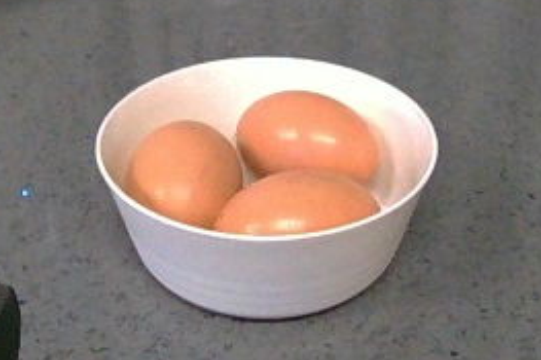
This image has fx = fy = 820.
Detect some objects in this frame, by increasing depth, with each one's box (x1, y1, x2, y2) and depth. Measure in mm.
- white bowl: [95, 58, 438, 319], 252 mm
- brown egg: [214, 169, 378, 237], 261 mm
- brown egg: [123, 119, 243, 228], 282 mm
- brown egg: [237, 91, 381, 185], 308 mm

